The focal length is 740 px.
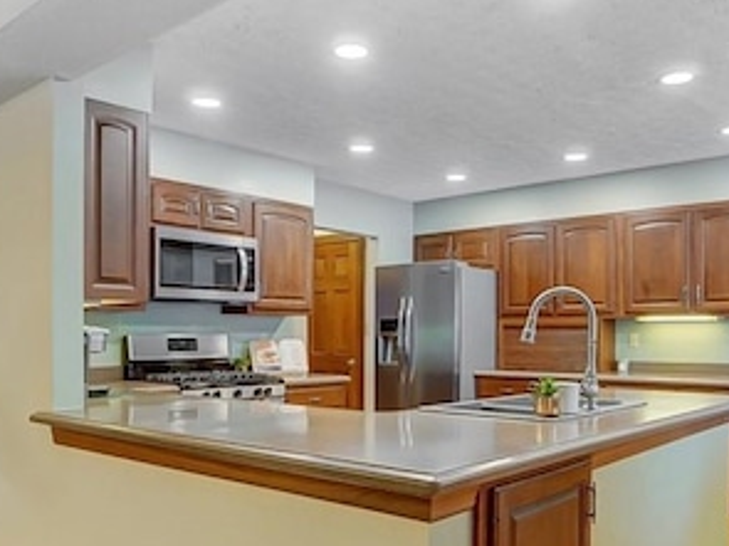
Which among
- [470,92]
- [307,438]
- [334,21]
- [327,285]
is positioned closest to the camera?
[307,438]

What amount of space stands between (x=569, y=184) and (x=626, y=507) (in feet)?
12.8

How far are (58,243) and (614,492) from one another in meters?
2.18

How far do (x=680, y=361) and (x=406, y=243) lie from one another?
2.59m

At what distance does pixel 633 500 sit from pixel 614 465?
238mm

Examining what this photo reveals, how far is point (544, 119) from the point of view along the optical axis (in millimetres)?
4264

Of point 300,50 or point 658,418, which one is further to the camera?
point 300,50

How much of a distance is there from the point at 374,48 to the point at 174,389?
2240 mm

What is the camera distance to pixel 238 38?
319 centimetres

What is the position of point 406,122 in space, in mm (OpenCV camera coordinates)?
(249, -842, 4335)

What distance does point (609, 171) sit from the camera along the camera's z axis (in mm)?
5591

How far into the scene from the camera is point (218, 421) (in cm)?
242

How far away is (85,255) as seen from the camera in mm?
2970

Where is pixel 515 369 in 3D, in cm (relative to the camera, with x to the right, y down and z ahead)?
(128, 83, 615)

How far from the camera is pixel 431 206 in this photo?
679cm

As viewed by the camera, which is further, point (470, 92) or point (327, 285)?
point (327, 285)

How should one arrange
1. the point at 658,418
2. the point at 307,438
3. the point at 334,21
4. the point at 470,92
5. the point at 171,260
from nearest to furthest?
1. the point at 307,438
2. the point at 658,418
3. the point at 334,21
4. the point at 470,92
5. the point at 171,260

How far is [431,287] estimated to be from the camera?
5.82 metres

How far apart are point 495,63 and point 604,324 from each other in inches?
118

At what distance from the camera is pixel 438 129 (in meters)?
4.47

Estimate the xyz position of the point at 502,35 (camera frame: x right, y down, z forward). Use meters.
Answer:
(0.57, -0.95, 3.12)

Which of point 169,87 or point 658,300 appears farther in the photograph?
point 658,300

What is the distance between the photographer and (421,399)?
5721mm
